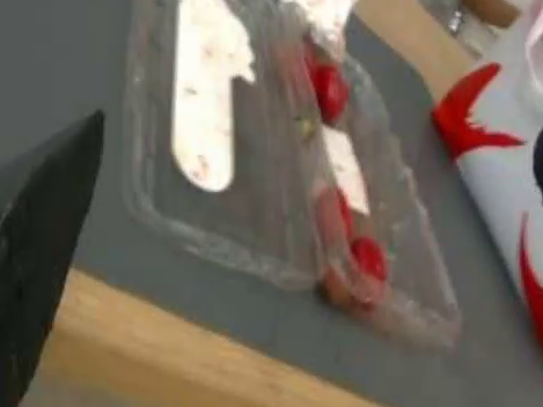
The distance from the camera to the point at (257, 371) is 248 mm.
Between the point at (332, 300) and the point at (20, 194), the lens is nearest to the point at (20, 194).
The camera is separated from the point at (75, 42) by 269 mm.
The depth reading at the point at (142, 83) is 285 mm.
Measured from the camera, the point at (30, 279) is 92 mm away.
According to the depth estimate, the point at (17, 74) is 235 mm from the camera.
